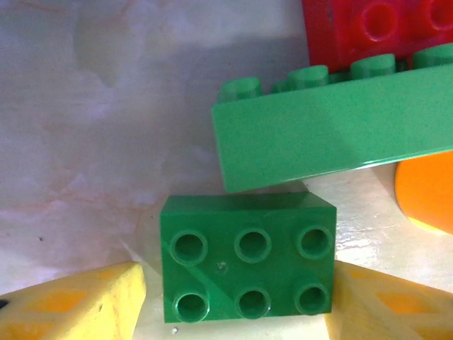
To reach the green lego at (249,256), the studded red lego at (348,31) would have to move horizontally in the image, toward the left.
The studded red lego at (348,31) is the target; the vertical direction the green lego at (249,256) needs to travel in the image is up.
